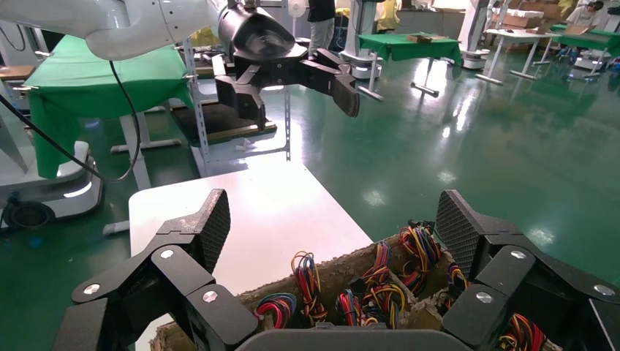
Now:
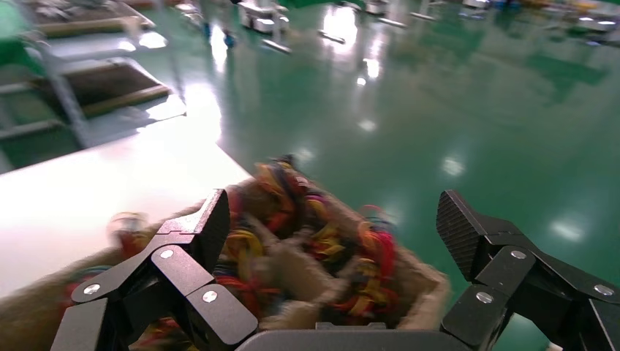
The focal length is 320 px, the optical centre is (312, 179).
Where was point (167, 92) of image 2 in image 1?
[276, 129]
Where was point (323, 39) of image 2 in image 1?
[415, 90]
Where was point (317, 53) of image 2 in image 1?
[408, 103]
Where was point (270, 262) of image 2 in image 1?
[410, 312]
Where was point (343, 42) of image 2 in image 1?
[435, 94]
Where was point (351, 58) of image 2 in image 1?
[439, 111]
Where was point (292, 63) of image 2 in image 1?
[382, 110]
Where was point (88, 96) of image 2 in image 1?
[212, 125]
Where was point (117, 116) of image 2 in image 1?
[233, 145]
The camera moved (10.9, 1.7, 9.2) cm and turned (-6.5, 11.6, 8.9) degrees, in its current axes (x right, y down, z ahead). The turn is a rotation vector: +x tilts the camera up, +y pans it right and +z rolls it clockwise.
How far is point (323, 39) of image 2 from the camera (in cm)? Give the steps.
Same point in image 1: (415, 90)
Lens distortion: small
Without the rotation = (415, 90) rotated by (6.5, -11.6, -8.9) degrees = (332, 44)
Parallax in x = 332 - 323 = 9 px, too small to triangulate
Depth by eye: about 391.6 cm
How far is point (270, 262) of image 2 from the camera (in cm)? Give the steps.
Same point in image 1: (410, 312)
Lens distortion: small
Without the rotation = (410, 312) rotated by (6.5, -11.6, -8.9) degrees = (355, 256)
Parallax in x = 355 - 270 = 85 px
Pixels from centre = 355 - 312 = 43 px
Depth = (focal length * move right - pixels from centre * move ahead) / parallax = (320 * 10.9 - 43 * 9.2) / 85 = (3488 - 395.6) / 85 = 3092.4 / 85 = 36.4 cm
